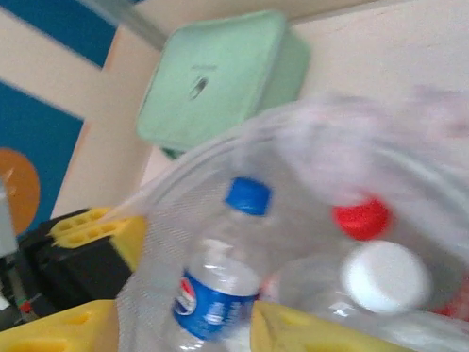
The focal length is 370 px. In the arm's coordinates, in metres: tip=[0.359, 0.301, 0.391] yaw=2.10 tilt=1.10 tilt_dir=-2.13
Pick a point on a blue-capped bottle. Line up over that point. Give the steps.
Blue-capped bottle: at (226, 270)
Spot straight below the gripper: (452, 351)
Error right in the picture ≈ -0.082 m
Error up in the picture ≈ 0.047 m
Picture right, in the arm's axes = (cos(yaw), sin(yaw)) = (cos(2.10), sin(2.10)) = (-0.505, 0.863)
Picture up, in the arm's axes = (-sin(yaw), cos(yaw)) = (-0.863, -0.505)
Move = error right × picture right + error up × picture up = -0.082 × (-0.505, 0.863) + 0.047 × (-0.863, -0.505) = (0.001, -0.095) m
Goal = tip + move = (0.359, 0.301) + (0.001, -0.095) = (0.360, 0.206) m
Distance to move = √(0.001² + (-0.095)²) = 0.095 m
Lined up already (within 0.02 m)? 0.095 ≥ 0.02, so no
